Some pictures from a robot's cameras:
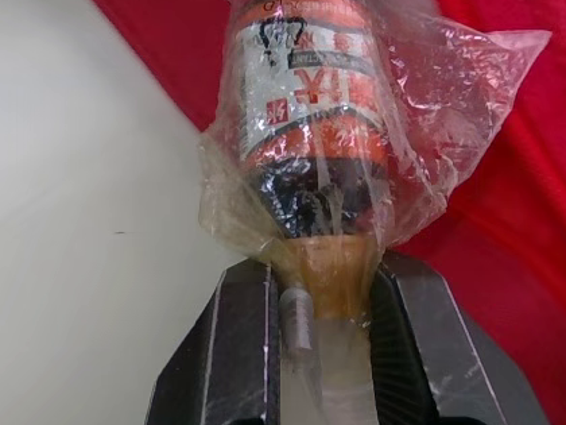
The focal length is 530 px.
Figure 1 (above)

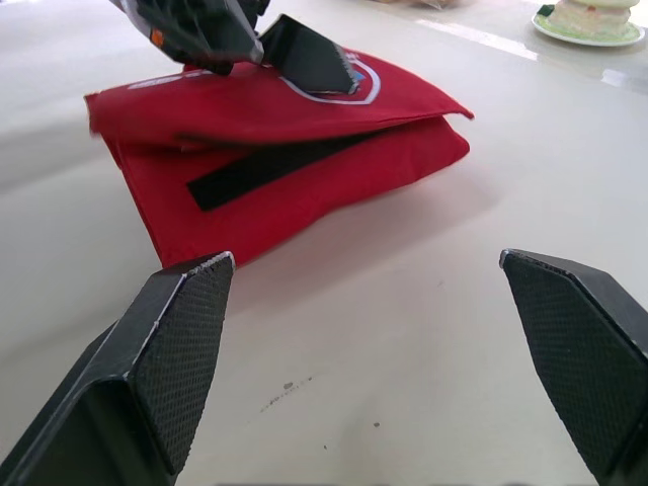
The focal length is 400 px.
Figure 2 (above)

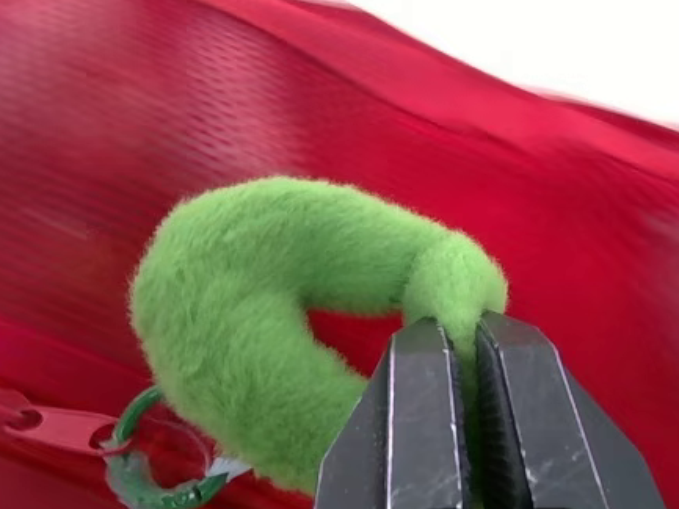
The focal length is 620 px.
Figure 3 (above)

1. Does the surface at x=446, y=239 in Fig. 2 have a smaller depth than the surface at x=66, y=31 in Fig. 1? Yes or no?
no
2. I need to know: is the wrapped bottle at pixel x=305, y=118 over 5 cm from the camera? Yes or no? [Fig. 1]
yes
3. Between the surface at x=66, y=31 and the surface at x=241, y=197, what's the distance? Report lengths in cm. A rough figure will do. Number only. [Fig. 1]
7
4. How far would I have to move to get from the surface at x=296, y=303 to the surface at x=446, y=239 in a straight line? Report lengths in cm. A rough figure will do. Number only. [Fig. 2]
9
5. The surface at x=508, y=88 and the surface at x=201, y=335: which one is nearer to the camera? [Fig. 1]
surface at x=201, y=335
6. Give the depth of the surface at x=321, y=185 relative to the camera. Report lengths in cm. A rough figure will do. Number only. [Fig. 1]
9
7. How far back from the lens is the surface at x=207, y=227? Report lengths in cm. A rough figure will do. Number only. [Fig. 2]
18
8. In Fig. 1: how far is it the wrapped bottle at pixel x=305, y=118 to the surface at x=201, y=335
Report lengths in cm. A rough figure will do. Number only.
4
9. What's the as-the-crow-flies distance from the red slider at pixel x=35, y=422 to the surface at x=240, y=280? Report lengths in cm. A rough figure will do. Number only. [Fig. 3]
6
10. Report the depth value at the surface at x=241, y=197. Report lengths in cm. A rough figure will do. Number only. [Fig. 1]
9
